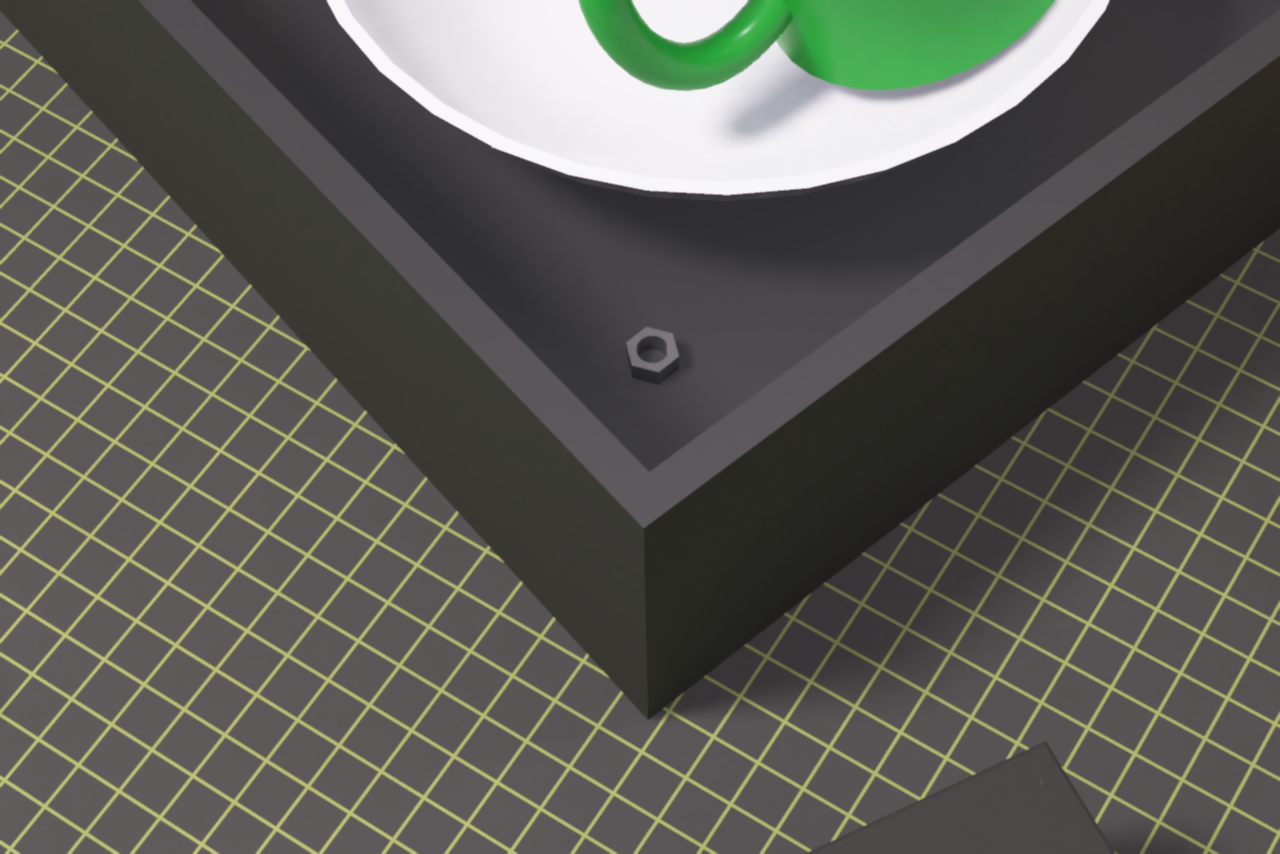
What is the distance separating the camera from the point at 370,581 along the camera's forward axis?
44.7cm

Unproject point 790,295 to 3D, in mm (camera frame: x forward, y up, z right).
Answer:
(476, 27, 31)

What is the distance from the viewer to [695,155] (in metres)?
0.48

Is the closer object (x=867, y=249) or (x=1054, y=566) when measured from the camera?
(x=1054, y=566)

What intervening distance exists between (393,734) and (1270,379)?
0.19 m

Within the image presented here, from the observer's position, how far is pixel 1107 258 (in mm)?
427

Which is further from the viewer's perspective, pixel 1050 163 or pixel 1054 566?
pixel 1050 163

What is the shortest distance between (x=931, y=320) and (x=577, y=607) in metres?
0.09

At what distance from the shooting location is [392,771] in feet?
1.40

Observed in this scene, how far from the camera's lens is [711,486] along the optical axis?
37.4 centimetres

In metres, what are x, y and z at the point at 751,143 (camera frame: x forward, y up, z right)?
(0.490, 0.060, 0.024)

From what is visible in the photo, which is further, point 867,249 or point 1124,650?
point 867,249

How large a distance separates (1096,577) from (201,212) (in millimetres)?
196

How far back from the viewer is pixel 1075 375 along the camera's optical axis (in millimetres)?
462

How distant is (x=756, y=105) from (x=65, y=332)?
0.15m

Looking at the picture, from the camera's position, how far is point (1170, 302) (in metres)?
0.47

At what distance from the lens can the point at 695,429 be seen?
0.46 meters

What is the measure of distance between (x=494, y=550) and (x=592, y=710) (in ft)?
0.13

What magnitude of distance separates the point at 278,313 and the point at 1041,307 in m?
0.16

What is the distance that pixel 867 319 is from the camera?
38.7cm

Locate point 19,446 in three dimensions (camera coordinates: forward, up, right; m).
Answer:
(0.463, -0.004, -0.124)
